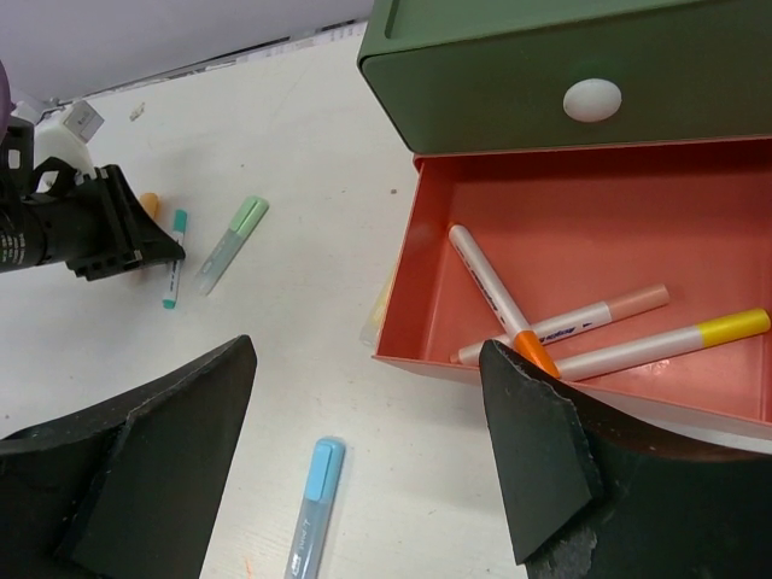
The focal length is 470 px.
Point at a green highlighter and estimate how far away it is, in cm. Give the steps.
Pixel: (253, 208)
Edges: (199, 290), (260, 198)
Size in the image = √((260 - 199)² + (290 - 198)²) = 110 px
Physical size ≈ 11.6 cm
Depth = focal length · physical size / size in the image = 470 · 11.6 / 110 = 49.6 cm
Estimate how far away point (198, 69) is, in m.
0.683
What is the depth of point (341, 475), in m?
0.368
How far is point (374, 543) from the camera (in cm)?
34.0
